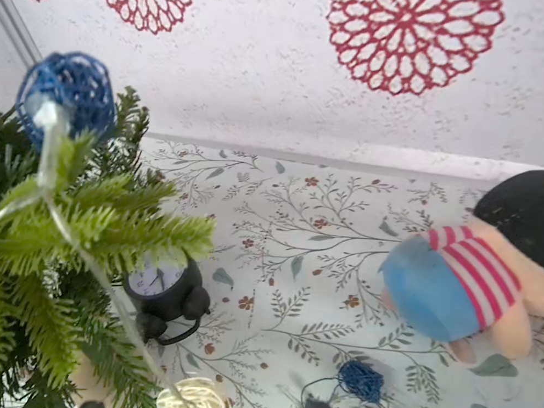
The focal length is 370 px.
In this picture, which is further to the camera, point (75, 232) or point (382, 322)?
point (382, 322)

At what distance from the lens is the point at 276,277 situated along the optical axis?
0.421 meters

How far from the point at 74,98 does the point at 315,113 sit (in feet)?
1.593

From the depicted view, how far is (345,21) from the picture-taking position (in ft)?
1.526

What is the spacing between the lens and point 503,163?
49.7 centimetres

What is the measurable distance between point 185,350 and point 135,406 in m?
0.176

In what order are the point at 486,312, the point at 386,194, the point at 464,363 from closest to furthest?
the point at 486,312 → the point at 464,363 → the point at 386,194

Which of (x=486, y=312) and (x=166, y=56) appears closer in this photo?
(x=486, y=312)

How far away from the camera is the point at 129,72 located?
2.173ft

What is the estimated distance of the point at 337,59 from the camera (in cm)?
49.7

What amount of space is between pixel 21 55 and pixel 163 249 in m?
0.862

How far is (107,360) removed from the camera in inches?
7.59

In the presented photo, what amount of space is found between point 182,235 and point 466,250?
0.880 feet

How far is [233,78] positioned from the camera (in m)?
0.579

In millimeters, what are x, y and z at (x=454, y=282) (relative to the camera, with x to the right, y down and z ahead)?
(134, 56, 311)

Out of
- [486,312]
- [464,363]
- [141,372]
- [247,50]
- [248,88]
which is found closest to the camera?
[141,372]

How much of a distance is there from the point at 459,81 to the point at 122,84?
55.7cm

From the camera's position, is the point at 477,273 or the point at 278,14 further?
the point at 278,14

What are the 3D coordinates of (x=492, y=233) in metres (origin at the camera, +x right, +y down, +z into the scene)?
(0.168, 0.022, 0.327)

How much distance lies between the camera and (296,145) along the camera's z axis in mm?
603

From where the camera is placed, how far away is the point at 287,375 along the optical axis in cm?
34.2

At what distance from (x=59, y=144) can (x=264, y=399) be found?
300mm

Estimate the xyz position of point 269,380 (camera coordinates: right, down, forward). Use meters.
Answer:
(-0.005, 0.152, 0.341)
